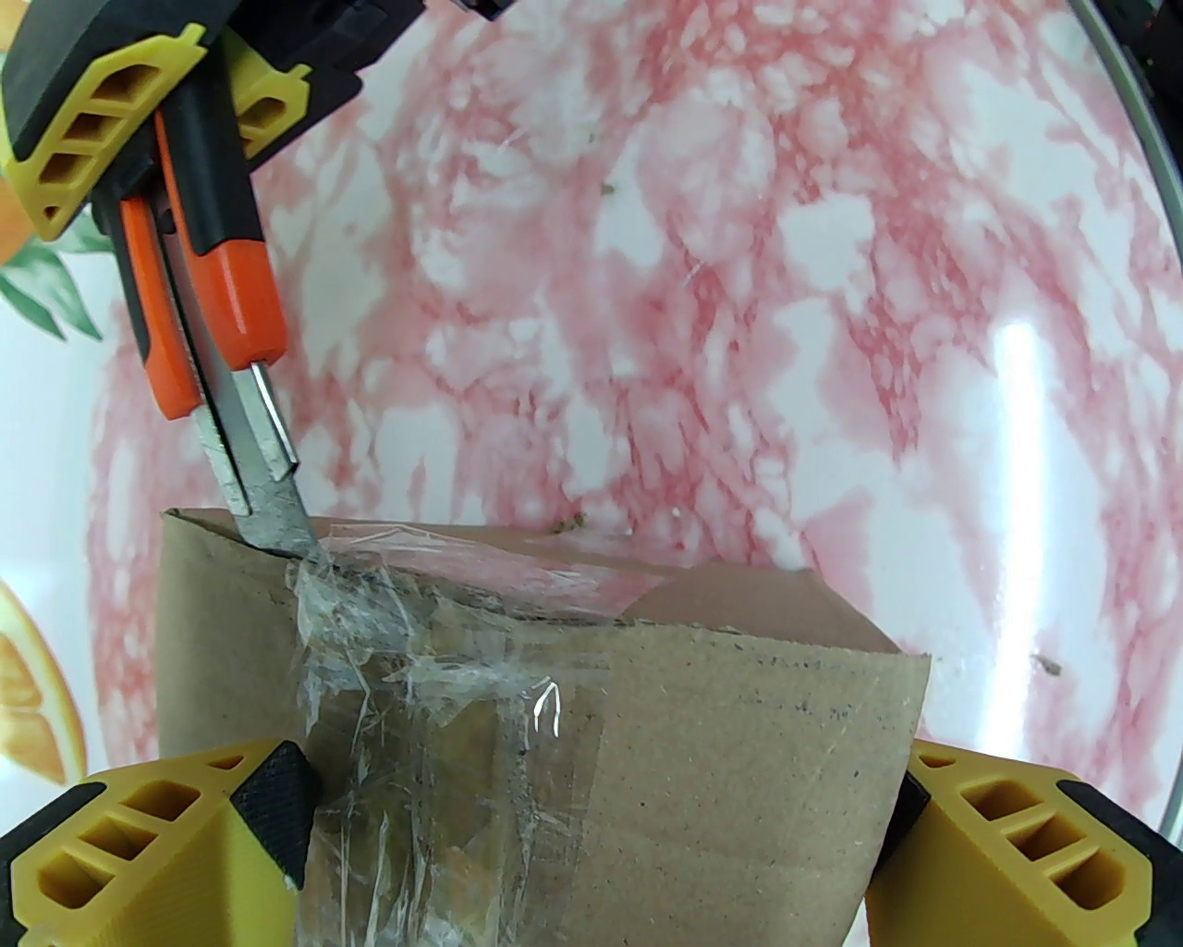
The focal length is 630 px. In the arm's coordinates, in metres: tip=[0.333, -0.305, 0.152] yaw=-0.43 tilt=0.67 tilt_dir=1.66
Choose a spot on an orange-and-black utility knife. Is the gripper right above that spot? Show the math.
Orange-and-black utility knife: pixel (222, 277)
Spot straight below the gripper: (544, 764)
Offset right in the image ≈ -0.039 m
Offset up in the image ≈ 0.075 m
Image right, in the arm's axes = (cos(yaw), sin(yaw)) = (cos(-0.43), sin(-0.43)) = (0.909, -0.417)
Image up, in the arm's axes = (-sin(yaw), cos(yaw)) = (0.417, 0.909)
Move = offset right * image right + offset up * image up = -0.039 * (0.909, -0.417) + 0.075 * (0.417, 0.909) = (-0.004, 0.084) m
New position = tip + move = (0.333, -0.305) + (-0.004, 0.084) = (0.329, -0.221) m
Distance to move = sqrt((-0.004)^2 + 0.084^2) = 0.084 m
Lined up (within 0.02 m)? 0.084 >= 0.02, so no
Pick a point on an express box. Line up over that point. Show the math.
Express box: pixel (740, 741)
Spot straight below the gripper: (544, 764)
Offset right in the image ≈ 0.032 m
Offset up in the image ≈ 0.010 m
Image right, in the arm's axes = (cos(yaw), sin(yaw)) = (cos(-0.43), sin(-0.43)) = (0.909, -0.417)
Image up, in the arm's axes = (-sin(yaw), cos(yaw)) = (0.417, 0.909)
Move = offset right * image right + offset up * image up = 0.032 * (0.909, -0.417) + 0.010 * (0.417, 0.909) = (0.033, -0.004) m
New position = tip + move = (0.333, -0.305) + (0.033, -0.004) = (0.366, -0.309) m
Distance to move = sqrt(0.033^2 + (-0.004)^2) = 0.033 m
Already lined up (within 0.02 m)? 0.033 >= 0.02, so no
